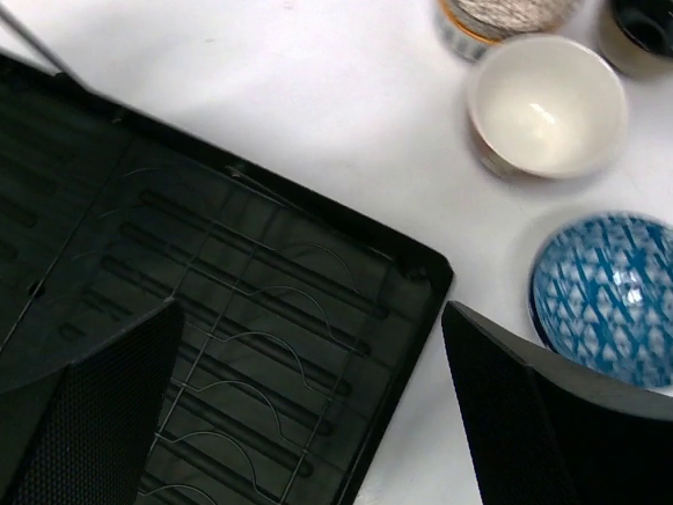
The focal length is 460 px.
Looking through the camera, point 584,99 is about 36.3 cm away.
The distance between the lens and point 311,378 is 32.4 cm.
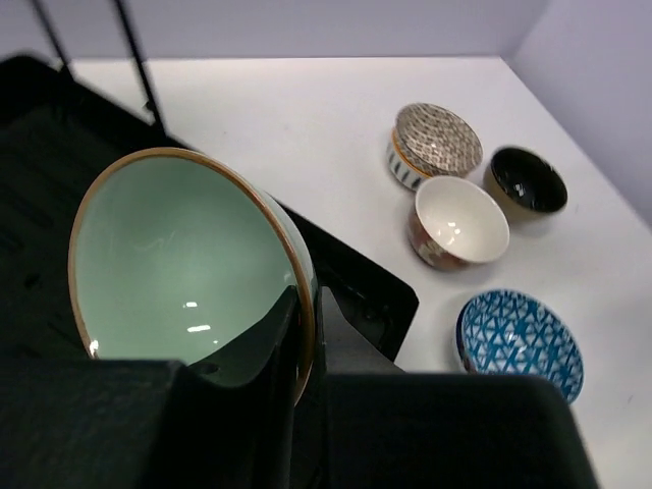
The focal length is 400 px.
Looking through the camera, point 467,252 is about 48.4 cm away.
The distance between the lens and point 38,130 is 38.8 cm.
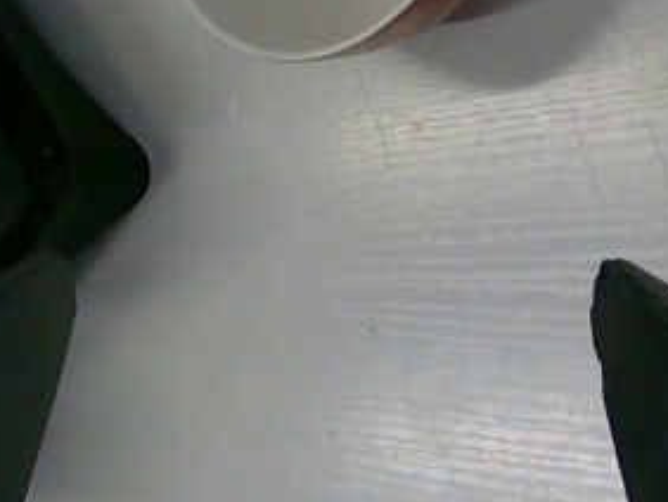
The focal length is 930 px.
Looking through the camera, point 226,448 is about 36.6 cm away.
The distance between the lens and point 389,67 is 31.0 cm.
